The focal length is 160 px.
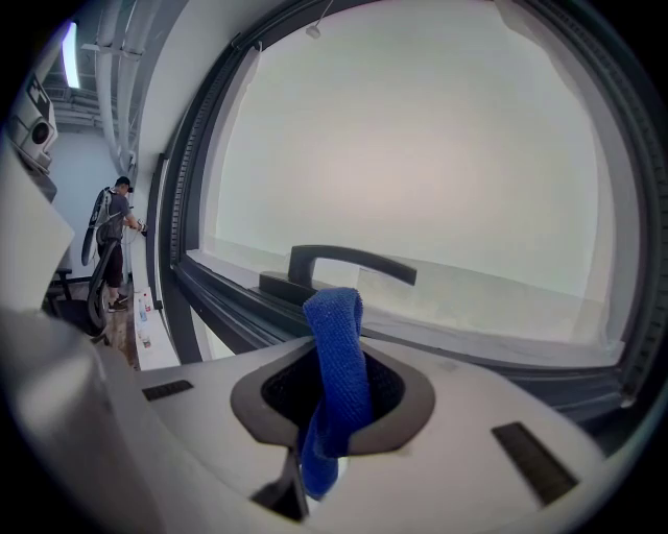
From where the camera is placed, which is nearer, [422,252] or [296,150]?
[422,252]

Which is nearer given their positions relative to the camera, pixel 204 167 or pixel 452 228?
pixel 452 228

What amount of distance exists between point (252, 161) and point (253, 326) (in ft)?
0.92

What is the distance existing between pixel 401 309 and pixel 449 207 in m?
0.11

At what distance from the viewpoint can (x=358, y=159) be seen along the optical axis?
0.15m

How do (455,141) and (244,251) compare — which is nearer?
(455,141)

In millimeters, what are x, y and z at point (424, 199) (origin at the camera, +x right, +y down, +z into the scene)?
(82, -59, 130)

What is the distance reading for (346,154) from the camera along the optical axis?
160 millimetres

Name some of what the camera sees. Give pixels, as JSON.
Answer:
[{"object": "distant person", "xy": [113, 235]}]

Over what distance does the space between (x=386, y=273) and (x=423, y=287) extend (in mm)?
49

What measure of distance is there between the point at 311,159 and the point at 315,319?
7.68 inches

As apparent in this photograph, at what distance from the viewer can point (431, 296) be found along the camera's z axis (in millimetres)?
134

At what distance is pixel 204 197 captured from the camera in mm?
329

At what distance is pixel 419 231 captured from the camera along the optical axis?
0.14m

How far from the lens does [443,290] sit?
129mm

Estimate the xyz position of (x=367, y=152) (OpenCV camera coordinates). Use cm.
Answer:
(3.4, -11.9, 14.8)

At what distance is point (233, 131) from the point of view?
277mm

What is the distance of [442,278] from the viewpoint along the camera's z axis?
129mm
